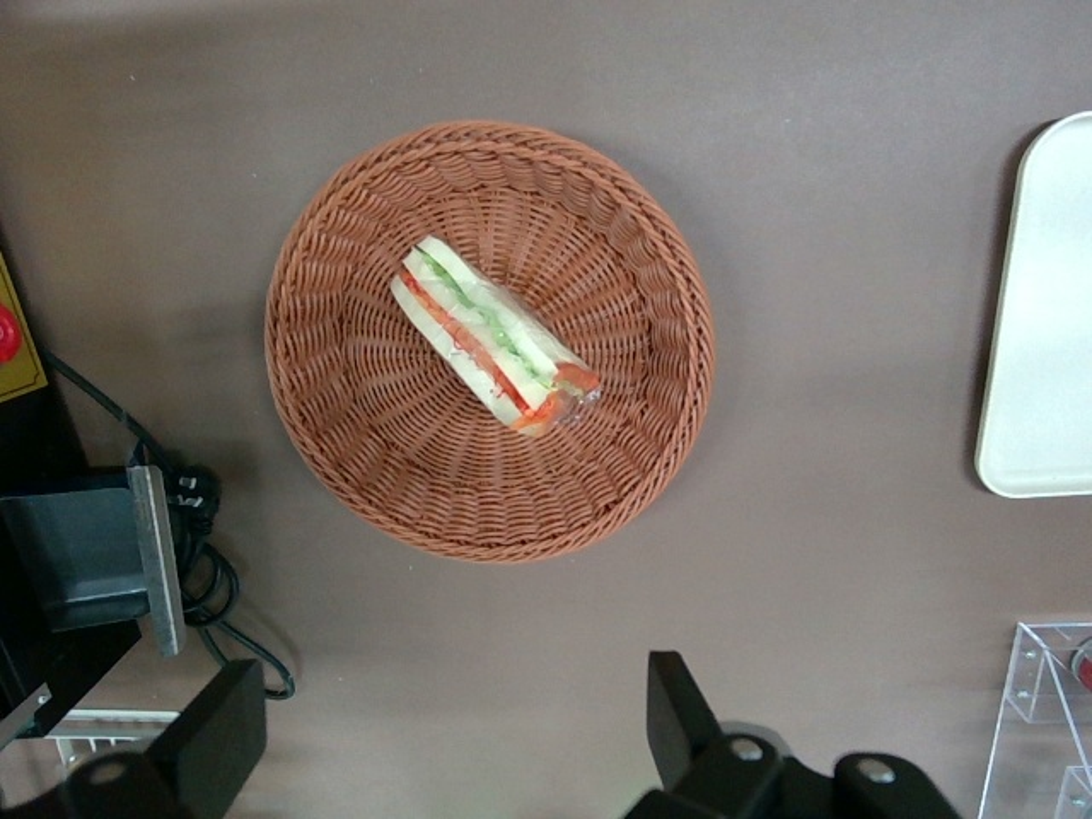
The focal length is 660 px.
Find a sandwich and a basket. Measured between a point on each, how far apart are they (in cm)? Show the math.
Sandwich: pixel (492, 333), depth ≈ 37.9 cm
Basket: pixel (342, 427), depth ≈ 47.5 cm
Offset in the image plane ≈ 12.9 cm
Depth offset = 47.5 - 37.9 = 9.6 cm
Straight-line distance = √(offset in the image plane² + depth offset²) = √(12.9² + 9.6²) = 16.1 cm
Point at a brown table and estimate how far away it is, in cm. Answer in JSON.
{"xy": [819, 222], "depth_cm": 44.6}
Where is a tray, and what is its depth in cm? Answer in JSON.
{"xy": [1041, 325], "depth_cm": 45.8}
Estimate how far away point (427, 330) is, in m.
0.41
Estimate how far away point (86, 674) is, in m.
0.52
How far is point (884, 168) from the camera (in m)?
0.43
